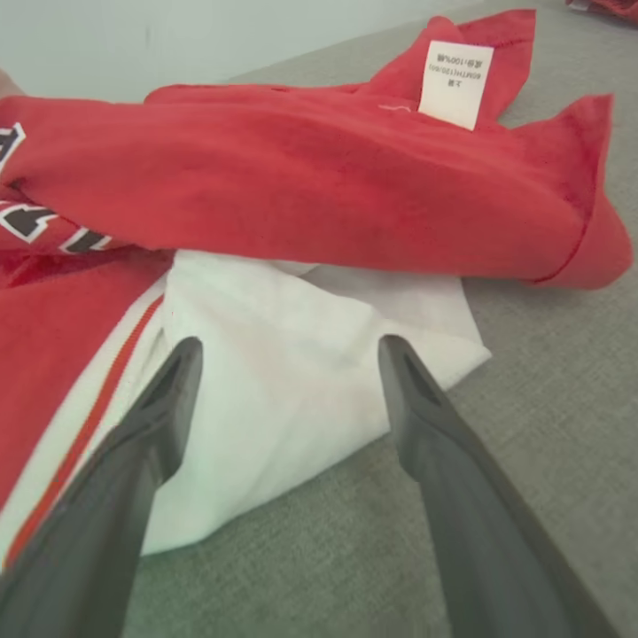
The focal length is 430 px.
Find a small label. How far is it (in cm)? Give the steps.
Pixel: (456, 69)
Endpoints: (424, 76), (483, 88)
Size in the image = sqrt((483 - 424)^2 + (88 - 76)^2) = 60 px
Physical size ≈ 2.4 cm
Distance = focal length * physical size / size in the image = 430 * 2.4 / 60 = 17.2 cm
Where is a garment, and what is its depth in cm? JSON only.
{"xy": [252, 218], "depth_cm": 13.5}
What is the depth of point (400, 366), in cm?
9.7
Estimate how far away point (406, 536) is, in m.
0.11
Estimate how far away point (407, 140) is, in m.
0.14
